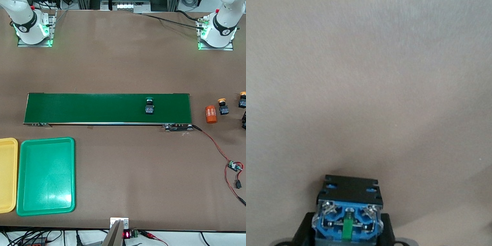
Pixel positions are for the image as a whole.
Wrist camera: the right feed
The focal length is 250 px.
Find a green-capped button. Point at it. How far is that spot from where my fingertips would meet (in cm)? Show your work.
Where the fingertips would meet: at (348, 226), depth ≈ 16.4 cm
Green-capped button: at (347, 223), depth ≈ 12.8 cm
Forward = object depth - fingertip depth = 12.8 - 16.4 = -3.6 cm
Right of the fingertips ≈ 0.2 cm
Down from the fingertips ≈ -1.6 cm
Distance = √(forward² + right² + down²) = √((-3.6)² + 0.2² + (-1.6)²) = 3.9 cm
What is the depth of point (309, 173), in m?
0.154
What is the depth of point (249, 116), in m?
0.142
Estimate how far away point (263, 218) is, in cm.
15.9
